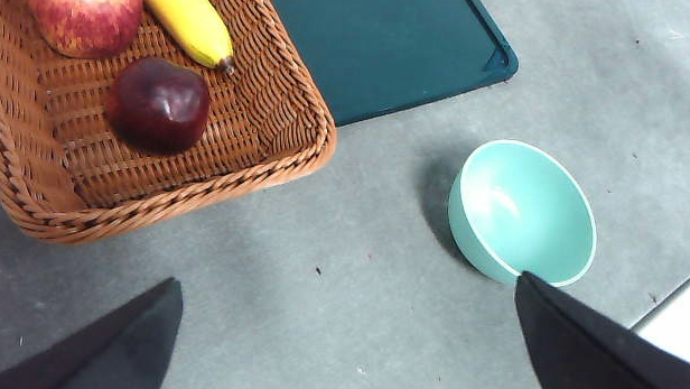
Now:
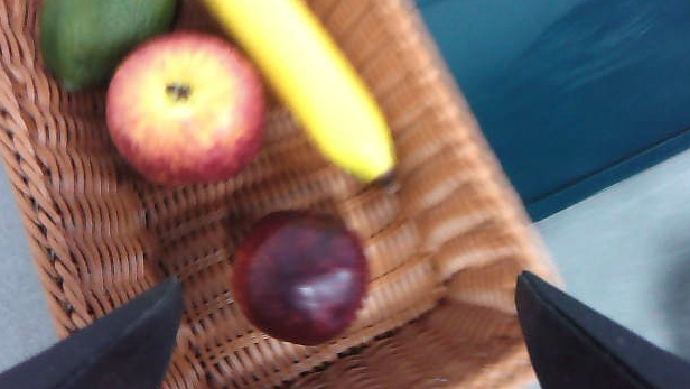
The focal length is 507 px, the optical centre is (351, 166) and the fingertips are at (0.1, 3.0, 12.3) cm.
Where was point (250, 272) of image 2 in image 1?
[122, 86]
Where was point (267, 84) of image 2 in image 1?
out of view
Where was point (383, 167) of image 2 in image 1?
[224, 55]
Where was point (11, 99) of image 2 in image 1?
out of view
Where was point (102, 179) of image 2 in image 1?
[10, 38]
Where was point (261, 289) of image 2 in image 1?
[130, 91]
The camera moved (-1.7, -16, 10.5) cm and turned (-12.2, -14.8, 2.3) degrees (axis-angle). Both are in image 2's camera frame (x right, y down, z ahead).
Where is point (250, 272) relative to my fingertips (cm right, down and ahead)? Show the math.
In image 1: (122, 86)
Lens distortion: small
Without the rotation = (122, 86) rotated by (12.2, 14.8, -2.3) degrees = (254, -13)
Parallax in y = -13 - 272 = -285 px
Pixels from centre = -13 - 166 = -179 px
Depth = (focal length * move down - pixels from centre * move ahead) / parallax = (507 * (-16) - (-179) * 10.5) / (-285) = (-8112 - (-1879.5)) / (-285) = -6232.5 / (-285) = 21.9 cm
Right of the camera = (x - centre x) * depth / focal length = (250 - 351) * 21.9 / 507 = -4.4 cm
Down from the camera = (y - centre y) * depth / focal length = (272 - 166) * 21.9 / 507 = 4.6 cm
Offset = (right, down, depth) - fingertips = (-4.4, 4.6, 21.9) - (0.1, 3.0, 12.3) = (-4.5, 1.6, 9.6) cm
Between the fingers? no
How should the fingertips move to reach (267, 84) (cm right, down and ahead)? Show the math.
In image 1: out of view, so can't triangulate
Estimated depth ~ 27.1 cm
Right of the camera = (x - centre x) * depth / focal length = (267 - 351) * 27.1 / 507 = -4.5 cm
Down from the camera = (y - centre y) * depth / focal length = (84 - 166) * 27.1 / 507 = -4.4 cm
Offset = (right, down, depth) - fingertips = (-4.5, -4.4, 27.1) - (0.1, 3.0, 12.3) = (-4.6, -7.4, 14.8) cm
Between the fingers? no
